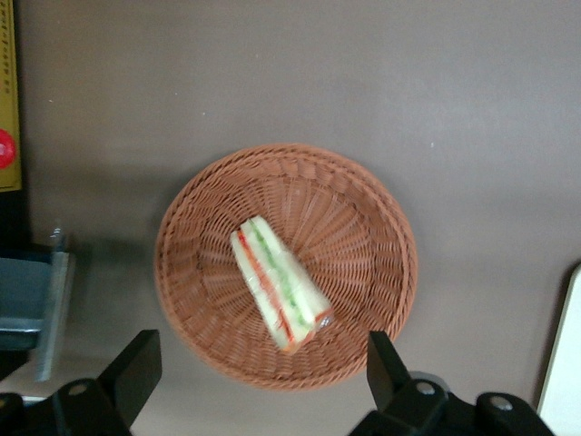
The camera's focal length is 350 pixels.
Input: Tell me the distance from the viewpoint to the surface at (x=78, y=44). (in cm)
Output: It's 39.5 centimeters away.
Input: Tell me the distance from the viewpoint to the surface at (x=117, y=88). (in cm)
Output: It's 40.5 centimeters away.
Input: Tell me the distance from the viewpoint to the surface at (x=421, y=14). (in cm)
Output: It's 37.5 centimeters away.
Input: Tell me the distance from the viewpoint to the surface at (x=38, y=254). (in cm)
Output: It's 39.0 centimeters away.
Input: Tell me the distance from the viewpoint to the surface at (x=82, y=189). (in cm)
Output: It's 43.5 centimeters away.
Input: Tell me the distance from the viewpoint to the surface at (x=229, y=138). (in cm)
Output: It's 41.3 centimeters away.
